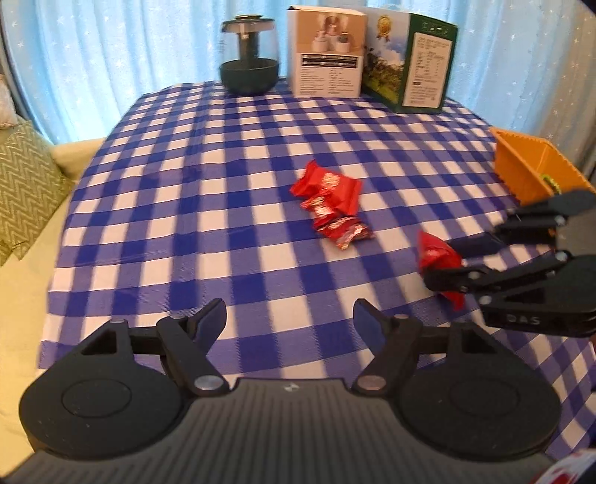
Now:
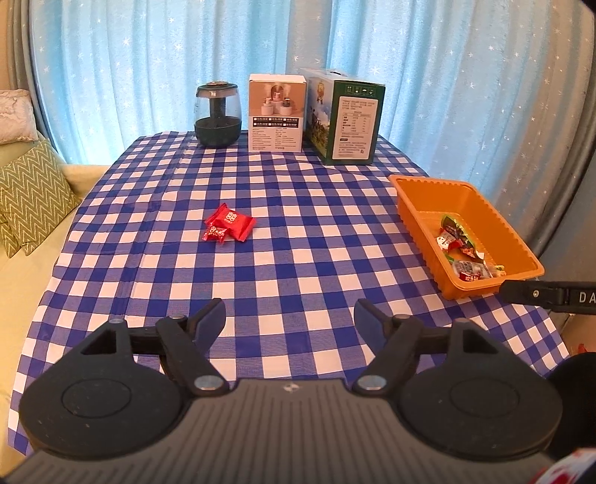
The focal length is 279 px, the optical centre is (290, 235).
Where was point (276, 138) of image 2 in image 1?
[331, 80]
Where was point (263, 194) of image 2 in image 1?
[344, 148]
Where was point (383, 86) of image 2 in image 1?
[455, 27]
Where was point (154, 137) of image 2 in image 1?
[163, 92]
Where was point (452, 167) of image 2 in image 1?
[493, 120]
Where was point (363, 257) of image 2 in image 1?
[492, 228]
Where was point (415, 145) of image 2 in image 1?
[458, 95]
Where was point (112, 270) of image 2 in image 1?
[149, 290]
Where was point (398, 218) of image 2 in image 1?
[496, 178]
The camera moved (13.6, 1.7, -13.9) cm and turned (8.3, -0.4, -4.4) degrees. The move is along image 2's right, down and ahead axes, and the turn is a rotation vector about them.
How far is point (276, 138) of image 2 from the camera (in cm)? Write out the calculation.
In image 1: (331, 80)
Lens distortion: too large to triangulate
Depth ≈ 65.4 cm
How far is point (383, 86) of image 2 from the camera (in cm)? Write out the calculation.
In image 1: (455, 27)
Lens distortion: too large to triangulate
Depth ≈ 52.8 cm
